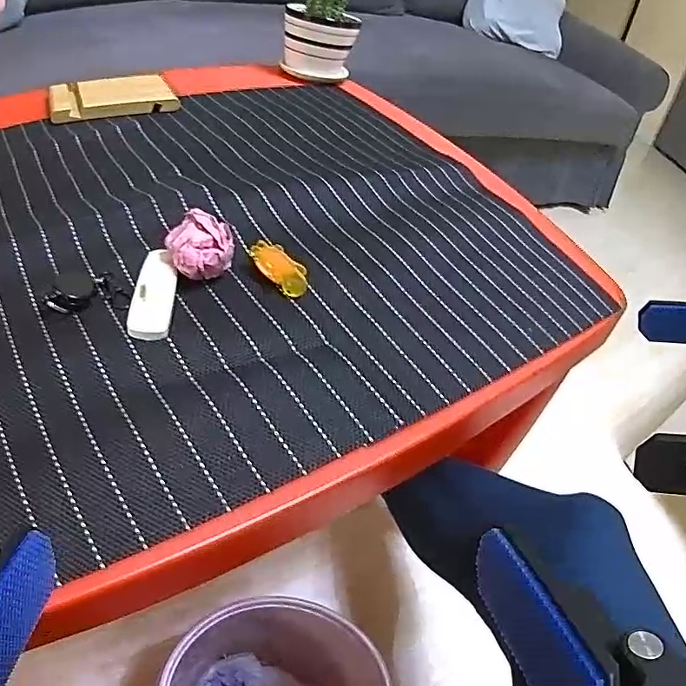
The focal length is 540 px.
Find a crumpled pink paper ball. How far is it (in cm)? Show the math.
Pixel: (201, 242)
Edges: (178, 224), (226, 272)
Apparent size = √((226 − 178)² + (272 − 224)²) = 68 px
Actual size ≈ 4.1 cm
Distance = focal length × actual size ÷ apparent size = 540 × 4.1 ÷ 68 = 32.6 cm
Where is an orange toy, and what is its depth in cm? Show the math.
Pixel: (278, 268)
Edges: (252, 244), (306, 292)
Apparent size = √((306 − 252)² + (292 − 244)²) = 72 px
Actual size ≈ 4.6 cm
Distance = focal length × actual size ÷ apparent size = 540 × 4.6 ÷ 72 = 34.5 cm
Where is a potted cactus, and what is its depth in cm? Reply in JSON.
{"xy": [320, 30], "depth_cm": 52.2}
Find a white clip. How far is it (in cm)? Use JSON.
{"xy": [151, 294], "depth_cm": 29.1}
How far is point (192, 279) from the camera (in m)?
0.319
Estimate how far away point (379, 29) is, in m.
0.996
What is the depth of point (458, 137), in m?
1.070
